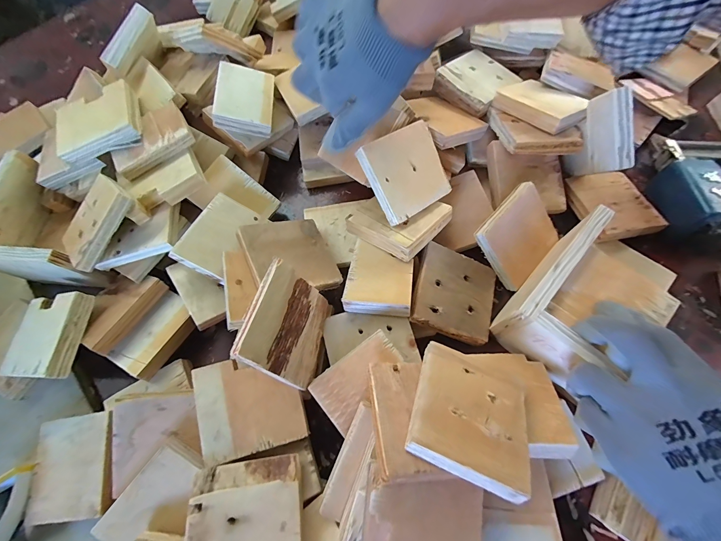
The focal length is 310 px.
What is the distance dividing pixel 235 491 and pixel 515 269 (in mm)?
340

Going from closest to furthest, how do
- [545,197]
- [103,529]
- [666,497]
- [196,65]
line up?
[666,497] < [103,529] < [545,197] < [196,65]

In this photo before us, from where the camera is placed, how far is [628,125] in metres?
0.32

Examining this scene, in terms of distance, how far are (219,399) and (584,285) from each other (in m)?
0.35

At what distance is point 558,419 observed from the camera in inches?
9.99

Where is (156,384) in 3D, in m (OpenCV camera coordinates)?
(-0.218, 0.122, 0.328)

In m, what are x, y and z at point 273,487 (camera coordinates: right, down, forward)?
(-0.071, 0.178, 0.252)

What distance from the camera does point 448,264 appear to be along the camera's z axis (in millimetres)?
336

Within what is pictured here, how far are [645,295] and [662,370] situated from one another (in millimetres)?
103

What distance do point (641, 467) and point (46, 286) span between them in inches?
25.18

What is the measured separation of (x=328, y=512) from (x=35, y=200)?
48.8cm

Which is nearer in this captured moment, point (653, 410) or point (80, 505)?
point (653, 410)

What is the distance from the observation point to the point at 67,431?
0.993 feet

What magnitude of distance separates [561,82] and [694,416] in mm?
375

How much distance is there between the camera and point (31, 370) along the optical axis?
0.30 metres

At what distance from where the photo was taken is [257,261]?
0.31 meters

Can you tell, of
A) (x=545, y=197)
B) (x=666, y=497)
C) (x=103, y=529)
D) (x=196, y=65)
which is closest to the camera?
(x=666, y=497)

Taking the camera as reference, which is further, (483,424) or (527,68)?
(527,68)

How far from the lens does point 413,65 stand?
0.24 m

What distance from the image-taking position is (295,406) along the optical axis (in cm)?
28.4

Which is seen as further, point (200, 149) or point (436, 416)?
point (200, 149)

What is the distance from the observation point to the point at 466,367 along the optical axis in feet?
0.85

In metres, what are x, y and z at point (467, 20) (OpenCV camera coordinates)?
(0.073, -0.172, 0.212)
